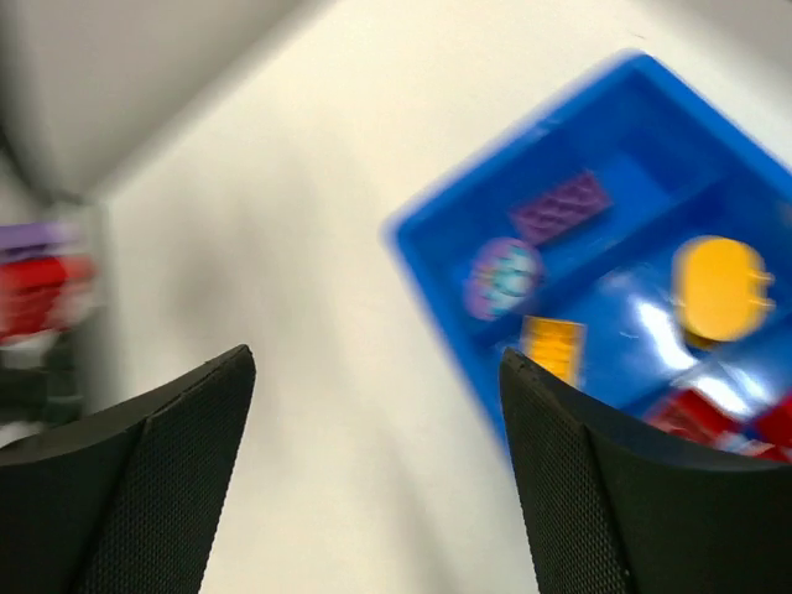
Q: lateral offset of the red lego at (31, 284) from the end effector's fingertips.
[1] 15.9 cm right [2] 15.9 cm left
[2]
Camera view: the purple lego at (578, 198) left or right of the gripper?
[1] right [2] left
[1]
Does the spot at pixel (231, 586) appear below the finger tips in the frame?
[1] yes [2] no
[1]
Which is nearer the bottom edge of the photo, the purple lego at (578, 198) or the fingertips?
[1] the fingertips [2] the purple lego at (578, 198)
[1]
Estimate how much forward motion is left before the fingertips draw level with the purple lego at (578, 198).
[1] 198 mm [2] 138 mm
[1]
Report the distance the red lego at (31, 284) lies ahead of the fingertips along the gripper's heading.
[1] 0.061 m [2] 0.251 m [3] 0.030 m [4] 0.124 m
[1]
